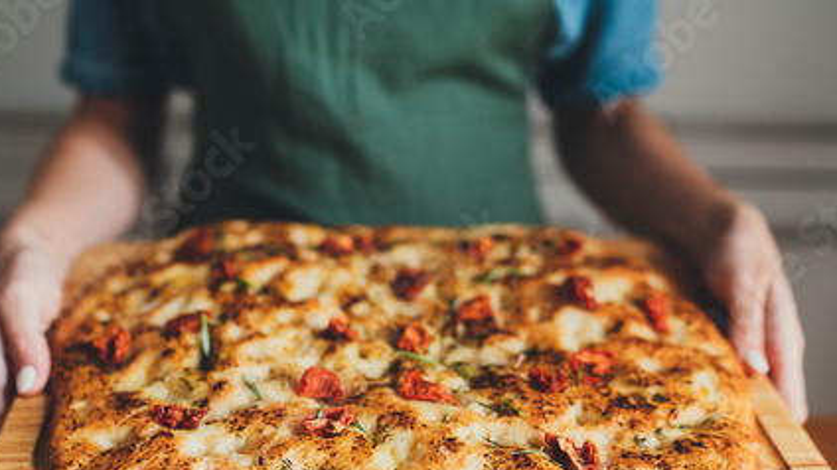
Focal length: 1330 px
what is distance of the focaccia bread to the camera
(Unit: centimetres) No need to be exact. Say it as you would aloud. sixty-five centimetres
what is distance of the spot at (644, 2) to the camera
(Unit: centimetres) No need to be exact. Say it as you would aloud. ninety-one centimetres
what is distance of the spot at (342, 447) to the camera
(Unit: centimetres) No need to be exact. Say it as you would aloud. sixty-one centimetres
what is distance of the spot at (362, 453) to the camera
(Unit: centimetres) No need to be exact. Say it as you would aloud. sixty-one centimetres
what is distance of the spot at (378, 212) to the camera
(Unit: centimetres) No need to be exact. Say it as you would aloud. ninety centimetres
